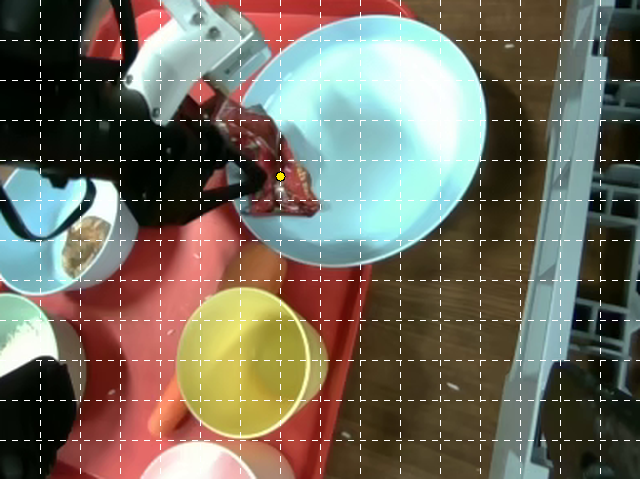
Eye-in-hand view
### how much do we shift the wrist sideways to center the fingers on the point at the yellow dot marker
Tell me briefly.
1.7 cm left, roughly.

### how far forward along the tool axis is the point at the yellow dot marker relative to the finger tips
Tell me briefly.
26.4 cm forward.

